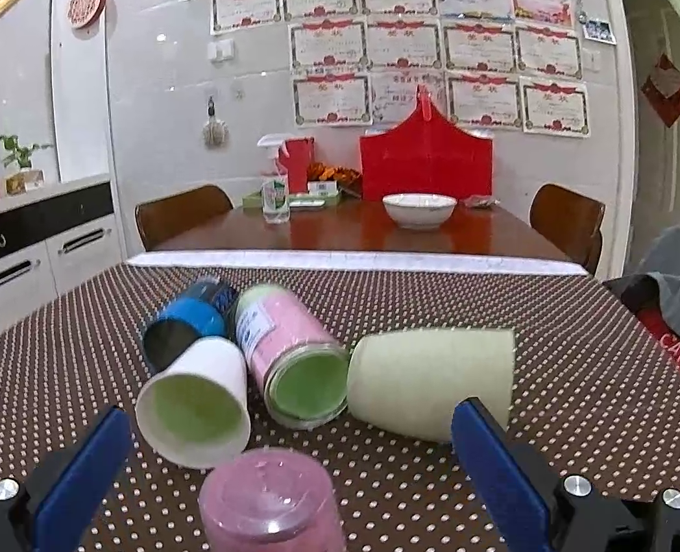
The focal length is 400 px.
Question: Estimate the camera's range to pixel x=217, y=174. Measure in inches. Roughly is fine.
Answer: 58in

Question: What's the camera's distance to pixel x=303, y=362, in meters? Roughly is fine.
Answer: 0.26m

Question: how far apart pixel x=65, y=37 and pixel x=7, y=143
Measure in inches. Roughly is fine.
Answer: 26in

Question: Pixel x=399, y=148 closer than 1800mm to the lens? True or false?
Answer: true

